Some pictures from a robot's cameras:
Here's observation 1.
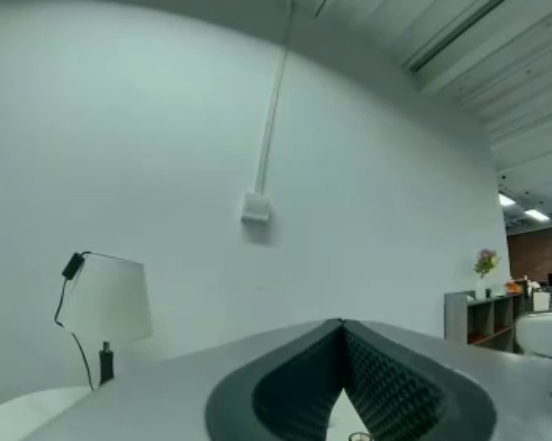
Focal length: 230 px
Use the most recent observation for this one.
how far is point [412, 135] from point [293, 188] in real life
Approx. 85.7 cm.
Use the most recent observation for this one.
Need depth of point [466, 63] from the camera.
Approx. 101.9 cm.
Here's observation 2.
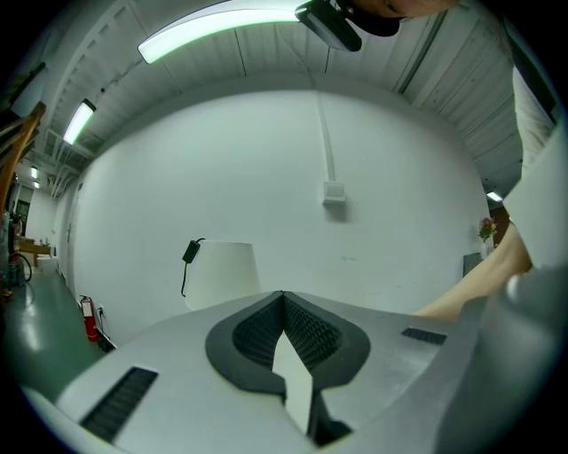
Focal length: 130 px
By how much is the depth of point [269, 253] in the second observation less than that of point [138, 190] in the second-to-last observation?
23.4 cm.
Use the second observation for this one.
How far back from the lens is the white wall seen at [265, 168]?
Approx. 57.8 cm.
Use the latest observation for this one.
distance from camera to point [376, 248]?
Approx. 50.7 cm.
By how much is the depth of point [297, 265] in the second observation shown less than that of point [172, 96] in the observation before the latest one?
32.5 cm.
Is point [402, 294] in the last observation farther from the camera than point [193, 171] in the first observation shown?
No.
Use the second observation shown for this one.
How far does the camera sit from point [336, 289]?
Approx. 48.6 cm.
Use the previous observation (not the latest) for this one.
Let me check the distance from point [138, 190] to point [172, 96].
Approx. 37.1 cm.
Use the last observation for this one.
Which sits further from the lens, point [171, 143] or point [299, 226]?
Point [171, 143].
